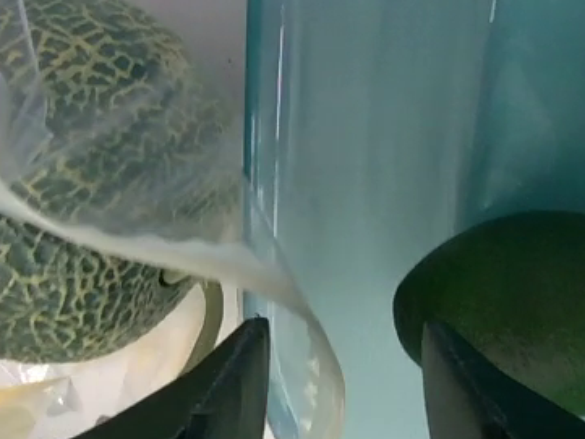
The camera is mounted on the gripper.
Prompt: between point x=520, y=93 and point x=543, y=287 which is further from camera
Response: Point x=520, y=93.

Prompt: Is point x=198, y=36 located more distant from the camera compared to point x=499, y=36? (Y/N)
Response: Y.

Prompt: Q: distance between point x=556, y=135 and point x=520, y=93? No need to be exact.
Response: 2 cm.

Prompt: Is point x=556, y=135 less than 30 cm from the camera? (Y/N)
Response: Y.

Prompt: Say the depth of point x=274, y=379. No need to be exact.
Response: 29 cm.

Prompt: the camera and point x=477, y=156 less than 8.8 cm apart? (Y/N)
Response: N.

